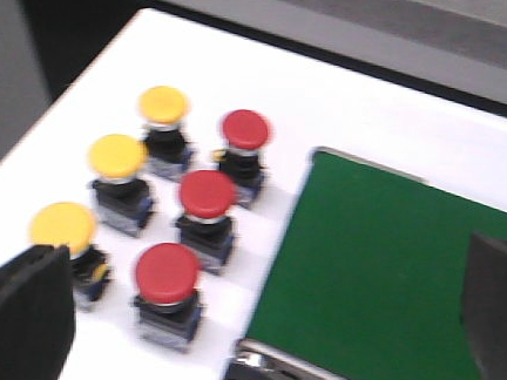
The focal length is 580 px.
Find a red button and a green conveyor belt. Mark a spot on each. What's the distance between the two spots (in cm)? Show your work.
Red button: at (167, 271), depth ≈ 33.0 cm
Green conveyor belt: at (359, 300), depth ≈ 33.7 cm
Difference across the image ≈ 11.2 cm
Depth difference = 33.7 − 33.0 = 0.7 cm
Distance = √(difference across the image² + depth difference²) = √(11.2² + 0.7²) = 11.2 cm
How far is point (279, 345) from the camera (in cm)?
31.3
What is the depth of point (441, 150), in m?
0.517
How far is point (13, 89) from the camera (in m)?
0.846
